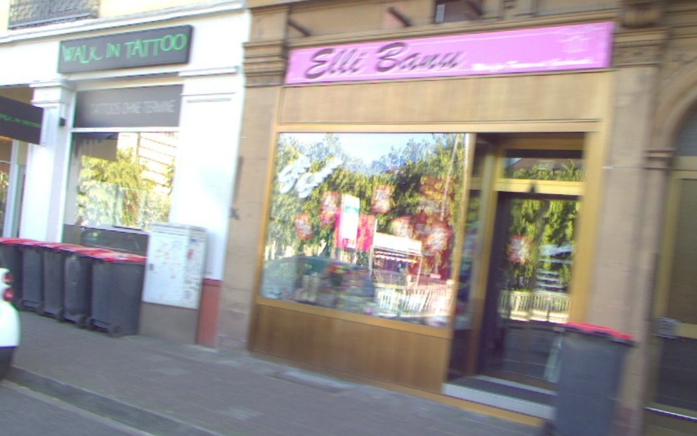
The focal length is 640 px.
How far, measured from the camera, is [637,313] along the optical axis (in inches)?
222

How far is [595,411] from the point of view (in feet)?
16.4

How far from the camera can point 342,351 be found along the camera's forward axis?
7.16 metres

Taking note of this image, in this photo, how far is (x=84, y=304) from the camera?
8766mm

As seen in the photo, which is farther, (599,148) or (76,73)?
(76,73)

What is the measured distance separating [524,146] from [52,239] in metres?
7.92

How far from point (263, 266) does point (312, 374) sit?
1473 mm

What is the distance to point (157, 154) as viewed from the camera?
14.4 metres

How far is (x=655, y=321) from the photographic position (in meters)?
5.85

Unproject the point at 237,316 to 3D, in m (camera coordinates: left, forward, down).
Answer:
(1.42, 8.13, 1.21)

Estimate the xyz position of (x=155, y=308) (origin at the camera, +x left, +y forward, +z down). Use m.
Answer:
(2.58, 8.52, 1.17)

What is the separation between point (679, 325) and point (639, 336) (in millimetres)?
409

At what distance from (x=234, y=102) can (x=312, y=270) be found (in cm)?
241

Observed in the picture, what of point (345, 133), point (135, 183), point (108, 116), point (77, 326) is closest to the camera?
point (345, 133)

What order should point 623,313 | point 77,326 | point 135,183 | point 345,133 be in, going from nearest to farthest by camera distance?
point 623,313
point 345,133
point 77,326
point 135,183

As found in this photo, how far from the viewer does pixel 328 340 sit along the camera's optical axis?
7.24m

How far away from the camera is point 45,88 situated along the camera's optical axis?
1098cm

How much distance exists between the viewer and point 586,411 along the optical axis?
5.02 metres

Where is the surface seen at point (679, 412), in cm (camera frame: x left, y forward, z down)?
(-303, 563, 171)

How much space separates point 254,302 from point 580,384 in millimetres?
4239

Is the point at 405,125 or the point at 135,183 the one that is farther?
the point at 135,183

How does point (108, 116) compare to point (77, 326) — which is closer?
point (77, 326)

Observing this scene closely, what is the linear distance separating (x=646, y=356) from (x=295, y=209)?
467 centimetres
